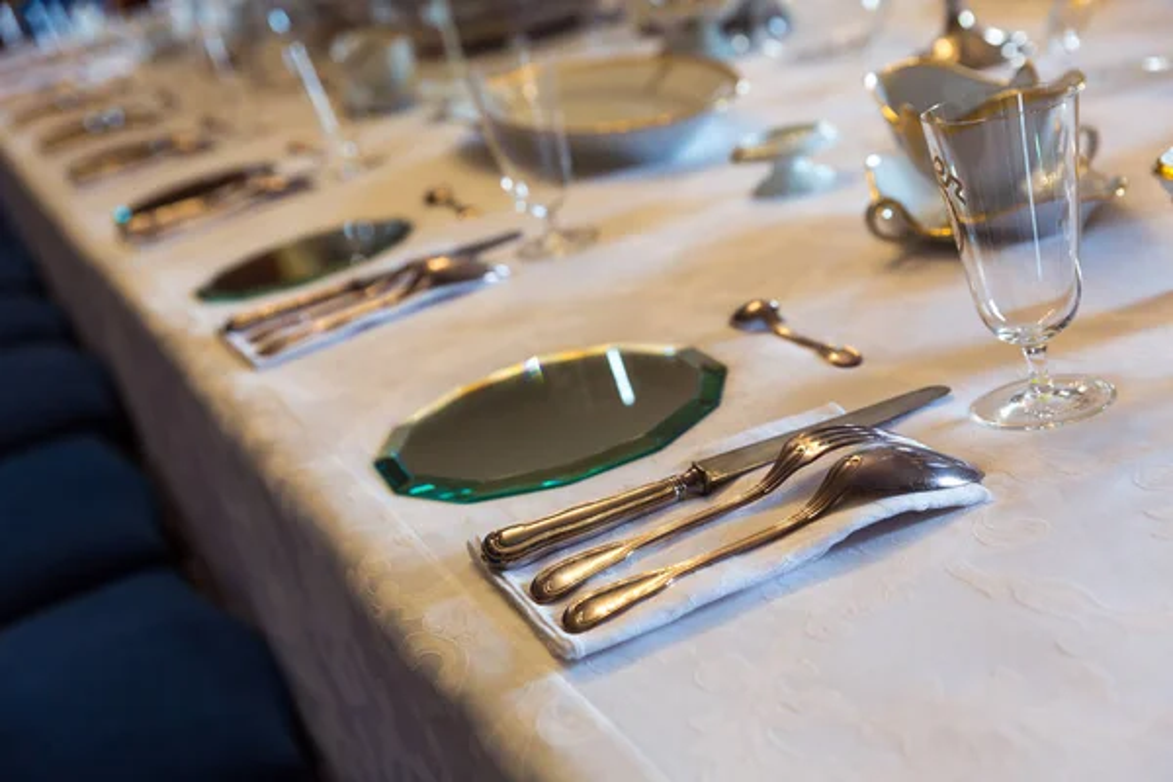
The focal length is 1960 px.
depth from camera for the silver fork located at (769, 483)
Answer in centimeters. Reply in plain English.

The camera sees the silver fork located at (769, 483) at a depth of 87.7 cm.

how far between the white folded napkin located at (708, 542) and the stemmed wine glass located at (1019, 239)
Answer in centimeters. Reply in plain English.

The distance separating the white folded napkin located at (708, 542) and the stemmed wine glass located at (1019, 239) is roughly 20.1 cm.

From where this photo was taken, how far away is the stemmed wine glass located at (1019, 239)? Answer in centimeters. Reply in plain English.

The distance from the camera to the stemmed wine glass located at (1019, 239) is 89.2 cm.

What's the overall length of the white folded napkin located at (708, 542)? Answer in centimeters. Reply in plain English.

The overall length of the white folded napkin located at (708, 542) works out to 20.1 cm.

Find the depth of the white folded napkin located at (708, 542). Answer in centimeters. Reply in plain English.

Seen from the camera, the white folded napkin located at (708, 542) lies at a depth of 85.5 cm.

